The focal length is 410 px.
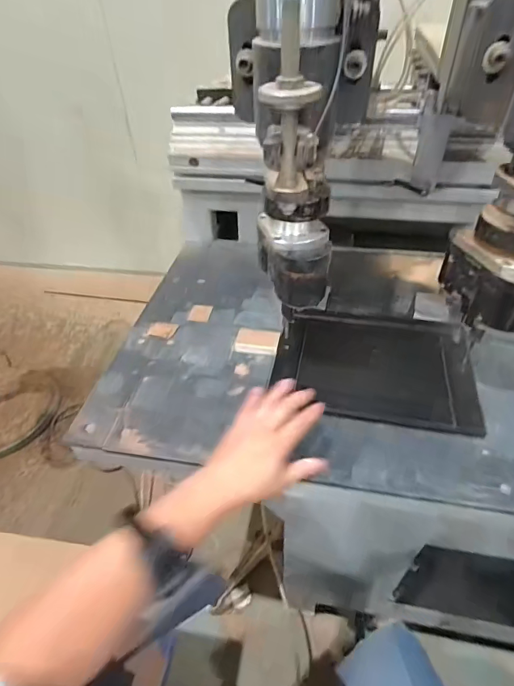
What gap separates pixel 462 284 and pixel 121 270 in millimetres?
1906

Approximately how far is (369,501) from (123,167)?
6.040 ft

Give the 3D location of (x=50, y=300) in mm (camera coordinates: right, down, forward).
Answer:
(-1007, -206, 1994)

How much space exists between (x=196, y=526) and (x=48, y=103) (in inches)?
71.25

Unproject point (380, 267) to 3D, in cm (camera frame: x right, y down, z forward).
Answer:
(25.1, -15.2, 83.0)

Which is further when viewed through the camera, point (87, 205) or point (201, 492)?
point (87, 205)

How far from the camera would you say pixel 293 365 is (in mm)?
630

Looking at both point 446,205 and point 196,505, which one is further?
point 446,205

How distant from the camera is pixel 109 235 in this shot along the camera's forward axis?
213.1 centimetres

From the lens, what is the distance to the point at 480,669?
1094 millimetres

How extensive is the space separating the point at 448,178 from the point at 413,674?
758mm

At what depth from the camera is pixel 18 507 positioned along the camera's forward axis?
1282mm

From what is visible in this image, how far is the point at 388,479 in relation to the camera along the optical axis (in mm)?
495

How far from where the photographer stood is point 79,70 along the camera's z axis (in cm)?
156.0

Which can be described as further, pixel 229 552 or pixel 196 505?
pixel 229 552

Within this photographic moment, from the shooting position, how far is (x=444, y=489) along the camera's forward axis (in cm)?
48.6

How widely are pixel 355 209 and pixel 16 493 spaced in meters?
1.336

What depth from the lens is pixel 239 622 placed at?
3.385 ft

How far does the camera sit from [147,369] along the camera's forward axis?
644 millimetres

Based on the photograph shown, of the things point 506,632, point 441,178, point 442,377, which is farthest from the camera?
point 506,632

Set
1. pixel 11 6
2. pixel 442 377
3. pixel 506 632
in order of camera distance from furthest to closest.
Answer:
1. pixel 11 6
2. pixel 506 632
3. pixel 442 377

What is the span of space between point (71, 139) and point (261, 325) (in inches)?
61.88

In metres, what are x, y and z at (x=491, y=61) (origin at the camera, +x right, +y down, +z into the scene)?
(0.235, -0.282, 0.411)
